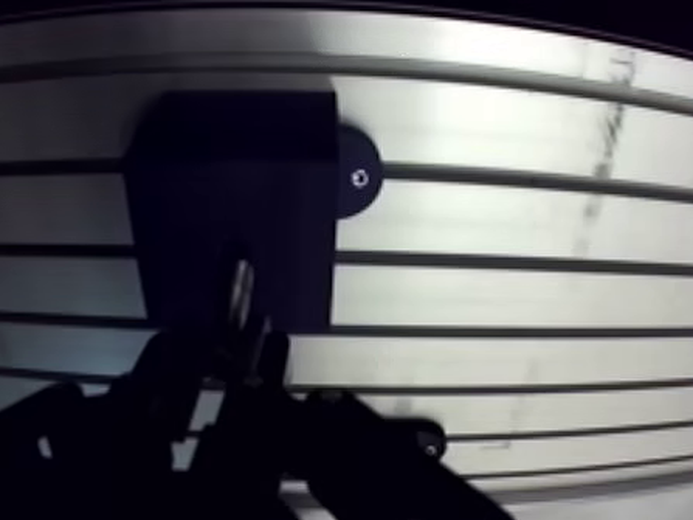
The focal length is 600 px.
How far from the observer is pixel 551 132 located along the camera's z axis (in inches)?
10.36

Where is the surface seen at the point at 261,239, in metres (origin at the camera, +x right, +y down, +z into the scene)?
(-0.030, -0.007, 0.210)

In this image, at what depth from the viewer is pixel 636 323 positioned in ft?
1.11

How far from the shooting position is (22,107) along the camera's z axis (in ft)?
0.80

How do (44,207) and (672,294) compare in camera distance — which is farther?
(672,294)

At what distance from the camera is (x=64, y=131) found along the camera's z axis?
9.93 inches

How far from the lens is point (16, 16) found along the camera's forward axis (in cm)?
22.1

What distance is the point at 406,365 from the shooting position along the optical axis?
0.35 meters

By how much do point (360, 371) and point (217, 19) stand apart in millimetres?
216

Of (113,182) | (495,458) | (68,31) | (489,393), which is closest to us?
(68,31)

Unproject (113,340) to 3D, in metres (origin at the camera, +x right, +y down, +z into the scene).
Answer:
(-0.138, 0.047, 0.331)

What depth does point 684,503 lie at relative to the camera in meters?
0.46

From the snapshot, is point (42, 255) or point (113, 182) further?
point (42, 255)

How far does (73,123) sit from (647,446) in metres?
0.46

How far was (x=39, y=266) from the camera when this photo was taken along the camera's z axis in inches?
11.71

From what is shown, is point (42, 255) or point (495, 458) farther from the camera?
point (495, 458)

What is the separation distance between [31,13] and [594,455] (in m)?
0.47

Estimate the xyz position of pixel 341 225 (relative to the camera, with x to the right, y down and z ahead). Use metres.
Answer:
(-0.002, -0.017, 0.291)

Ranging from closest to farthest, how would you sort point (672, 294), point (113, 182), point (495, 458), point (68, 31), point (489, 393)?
point (68, 31)
point (113, 182)
point (672, 294)
point (489, 393)
point (495, 458)

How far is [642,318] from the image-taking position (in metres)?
0.34

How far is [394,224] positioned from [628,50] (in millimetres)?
142

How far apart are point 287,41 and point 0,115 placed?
5.60 inches

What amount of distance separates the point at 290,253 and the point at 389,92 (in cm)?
8.9
